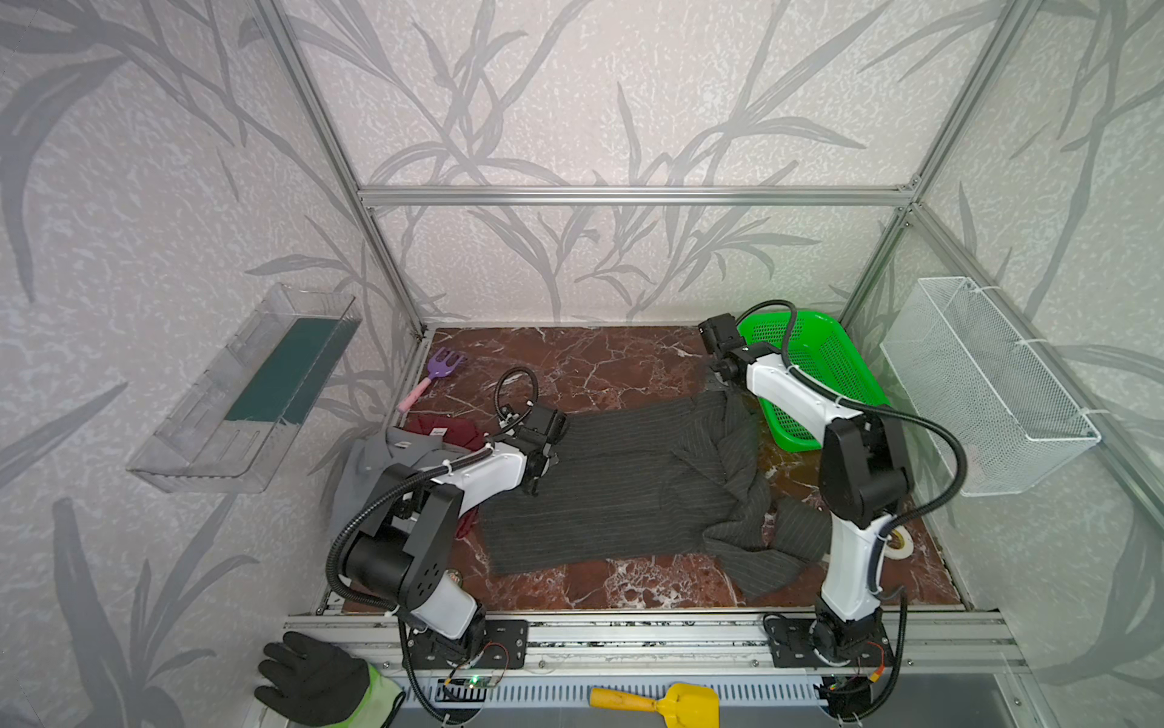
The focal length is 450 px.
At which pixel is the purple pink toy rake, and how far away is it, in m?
(439, 367), 1.147 m
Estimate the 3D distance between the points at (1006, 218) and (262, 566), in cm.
139.9
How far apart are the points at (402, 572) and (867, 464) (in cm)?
53.0
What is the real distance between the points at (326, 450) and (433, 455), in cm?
22.8
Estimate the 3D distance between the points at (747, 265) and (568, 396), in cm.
56.8
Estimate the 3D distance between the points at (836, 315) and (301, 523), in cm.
136.1
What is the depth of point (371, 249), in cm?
105.0
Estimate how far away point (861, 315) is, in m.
1.223
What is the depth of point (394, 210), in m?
1.018
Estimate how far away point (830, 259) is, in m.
1.140
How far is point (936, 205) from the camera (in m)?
0.940
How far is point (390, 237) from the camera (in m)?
1.062
